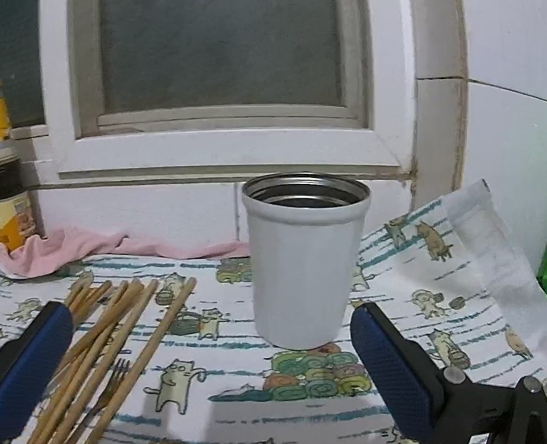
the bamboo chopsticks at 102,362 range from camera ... 19.9 cm
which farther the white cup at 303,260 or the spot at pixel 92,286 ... The spot at pixel 92,286
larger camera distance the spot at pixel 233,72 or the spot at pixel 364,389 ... The spot at pixel 233,72
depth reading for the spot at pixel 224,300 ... 29.2 cm
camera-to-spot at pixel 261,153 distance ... 33.1 cm
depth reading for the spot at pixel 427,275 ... 28.7 cm
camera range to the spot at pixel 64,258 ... 29.2 cm
